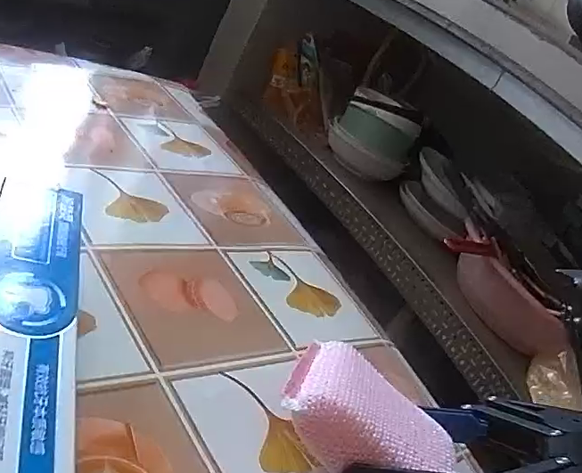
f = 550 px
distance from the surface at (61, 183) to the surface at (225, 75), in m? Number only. 0.896
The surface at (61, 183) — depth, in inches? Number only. 13.9
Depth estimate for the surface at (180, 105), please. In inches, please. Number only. 22.9
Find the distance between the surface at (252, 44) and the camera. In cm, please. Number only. 114.6
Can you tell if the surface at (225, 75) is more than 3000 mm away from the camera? no
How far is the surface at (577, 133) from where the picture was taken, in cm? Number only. 62.8
